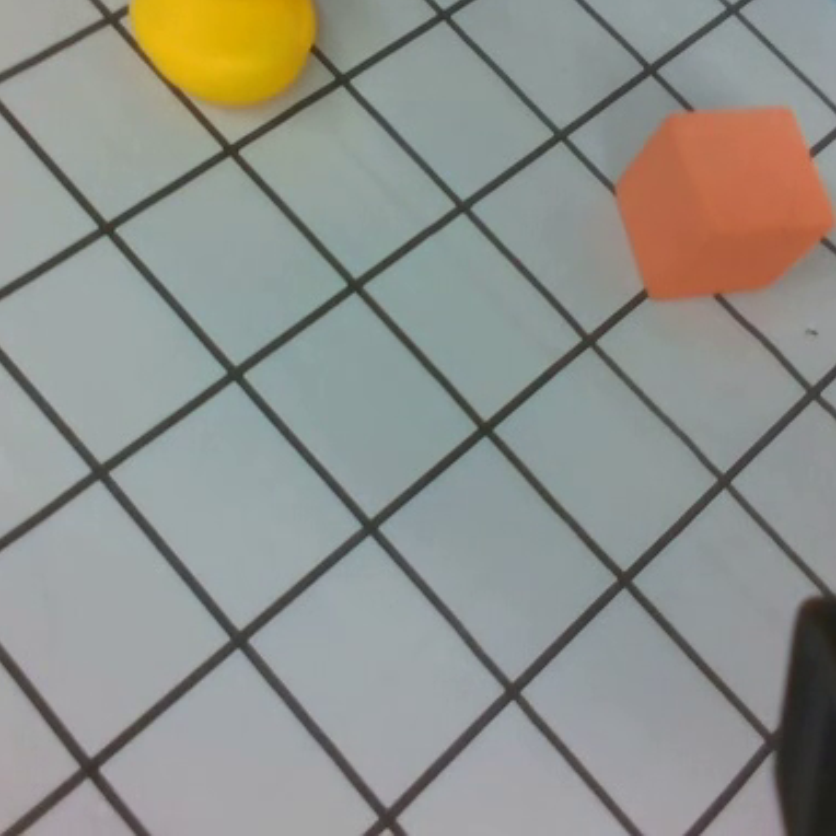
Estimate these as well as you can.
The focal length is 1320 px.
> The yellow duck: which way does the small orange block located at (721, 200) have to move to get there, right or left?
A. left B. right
A
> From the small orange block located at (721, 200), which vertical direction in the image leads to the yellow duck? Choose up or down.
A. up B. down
A
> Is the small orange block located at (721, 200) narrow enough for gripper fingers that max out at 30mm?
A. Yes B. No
B
